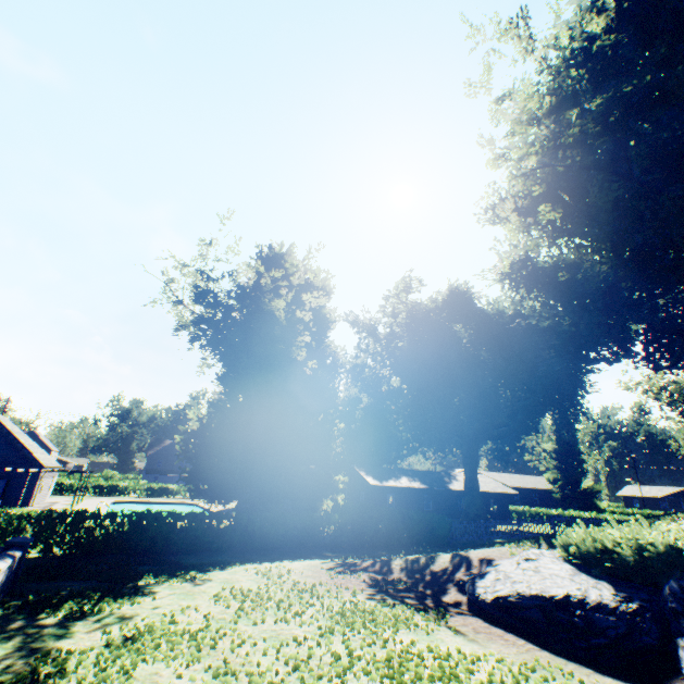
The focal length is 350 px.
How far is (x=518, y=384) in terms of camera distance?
37561 mm

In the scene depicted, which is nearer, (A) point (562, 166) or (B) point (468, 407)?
(A) point (562, 166)

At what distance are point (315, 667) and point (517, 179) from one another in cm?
2638

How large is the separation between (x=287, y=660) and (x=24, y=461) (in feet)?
128

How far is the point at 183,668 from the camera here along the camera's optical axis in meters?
5.30

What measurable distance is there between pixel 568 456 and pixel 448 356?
39.2 m

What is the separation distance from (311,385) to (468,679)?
24537mm

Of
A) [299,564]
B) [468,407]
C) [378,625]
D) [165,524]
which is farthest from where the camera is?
[468,407]

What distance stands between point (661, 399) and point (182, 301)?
64.0 metres

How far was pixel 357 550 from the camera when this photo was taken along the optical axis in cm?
2025

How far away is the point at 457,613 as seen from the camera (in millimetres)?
8328

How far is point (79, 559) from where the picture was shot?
581 inches

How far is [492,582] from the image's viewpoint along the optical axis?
28.7 ft

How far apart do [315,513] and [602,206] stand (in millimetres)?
22191

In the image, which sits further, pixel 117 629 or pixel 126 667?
pixel 117 629

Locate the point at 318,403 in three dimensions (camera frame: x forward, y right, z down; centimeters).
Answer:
(2946, -203, 529)

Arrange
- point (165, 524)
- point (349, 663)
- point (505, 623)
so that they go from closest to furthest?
point (349, 663) → point (505, 623) → point (165, 524)

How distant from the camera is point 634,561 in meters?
7.41

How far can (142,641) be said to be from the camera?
5.91 metres

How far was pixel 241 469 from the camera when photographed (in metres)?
23.6

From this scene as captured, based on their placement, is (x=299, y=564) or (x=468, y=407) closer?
(x=299, y=564)

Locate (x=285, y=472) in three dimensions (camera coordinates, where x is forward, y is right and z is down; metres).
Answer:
(25.38, -4.12, 9.54)

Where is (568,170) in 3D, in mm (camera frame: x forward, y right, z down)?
(20549, 13351, -10114)
